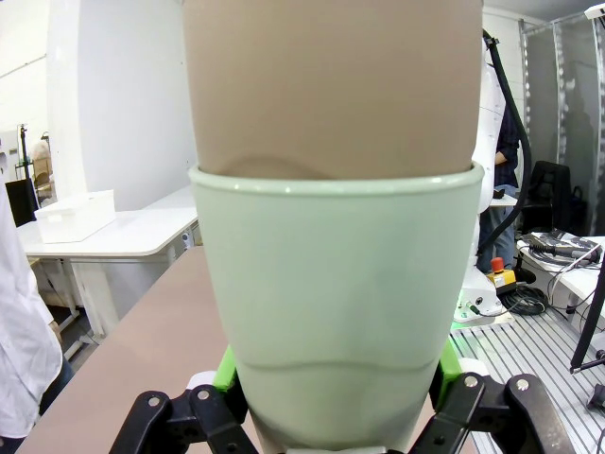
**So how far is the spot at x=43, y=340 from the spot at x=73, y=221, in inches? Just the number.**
31.4

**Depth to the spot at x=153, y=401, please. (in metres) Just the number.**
0.087

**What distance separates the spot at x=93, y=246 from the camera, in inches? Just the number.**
44.7

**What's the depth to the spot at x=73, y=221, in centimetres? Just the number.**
116.8

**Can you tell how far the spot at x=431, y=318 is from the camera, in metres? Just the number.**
0.075

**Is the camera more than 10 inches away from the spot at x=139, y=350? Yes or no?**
yes

